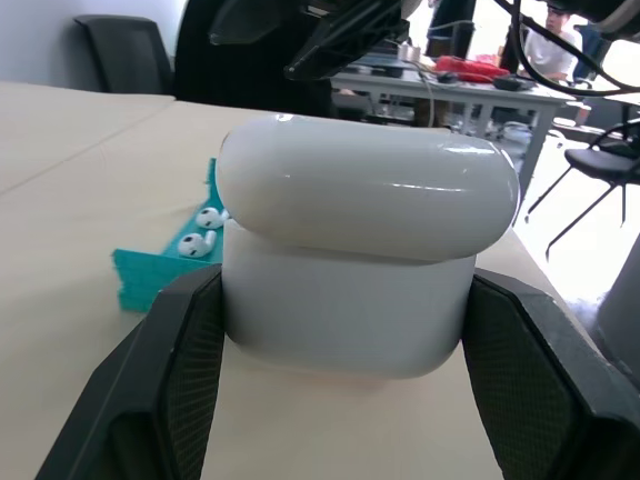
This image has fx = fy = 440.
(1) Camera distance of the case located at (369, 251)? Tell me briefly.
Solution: Roughly 79 mm.
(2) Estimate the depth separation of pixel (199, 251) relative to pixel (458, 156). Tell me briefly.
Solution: 193 mm, approximately.
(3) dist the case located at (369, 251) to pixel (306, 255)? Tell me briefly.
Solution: Around 12 mm, point to point.
